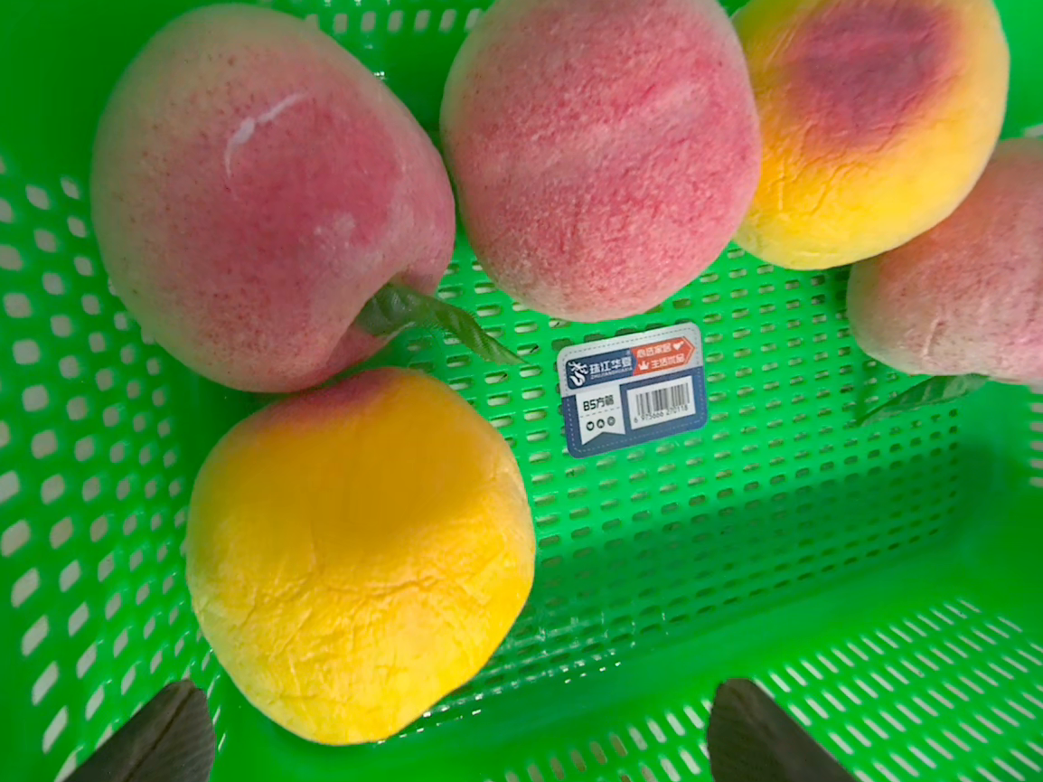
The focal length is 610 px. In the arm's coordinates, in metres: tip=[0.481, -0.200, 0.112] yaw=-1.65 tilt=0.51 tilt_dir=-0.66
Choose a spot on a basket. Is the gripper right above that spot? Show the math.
Basket: pixel (1008, 588)
Going straight down, the gripper lands at: (423, 668)
Offset right in the picture: about 0.248 m
Offset up in the picture: about -0.033 m (measured parallel to the ground, though from here the point appears above the landing spot)
Picture right, in the arm's axes = (cos(yaw), sin(yaw)) = (cos(-1.65), sin(-1.65)) = (-0.079, -0.997)
Picture up, in the arm's axes = (-sin(yaw), cos(yaw)) = (0.997, -0.079)
Move = offset right * picture right + offset up * picture up = 0.248 * (-0.079, -0.997) + (-0.033) * (0.997, -0.079) = (-0.052, -0.245) m
Target = tip + move = (0.481, -0.200) + (-0.052, -0.245) = (0.429, -0.445) m
Length of the move = sqrt((-0.052)^2 + (-0.245)^2) = 0.250 m
Lined up (within 0.02 m)? 0.250 >= 0.02, so no
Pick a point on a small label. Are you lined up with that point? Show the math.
Small label: pixel (628, 381)
Going straight down, the gripper lands at: (423, 668)
Offset right in the picture: about 0.086 m
Offset up in the picture: about 0.045 m
Picture right, in the arm's axes = (cos(yaw), sin(yaw)) = (cos(-1.65), sin(-1.65)) = (-0.079, -0.997)
Picture up, in the arm's axes = (-sin(yaw), cos(yaw)) = (0.997, -0.079)
Move = offset right * picture right + offset up * picture up = 0.086 * (-0.079, -0.997) + 0.045 * (0.997, -0.079) = (0.038, -0.089) m
Target = tip + move = (0.481, -0.200) + (0.038, -0.089) = (0.519, -0.289) m
Length of the move = sqrt(0.038^2 + (-0.089)^2) = 0.097 m
Lined up (within 0.02 m)? 0.097 >= 0.02, so no
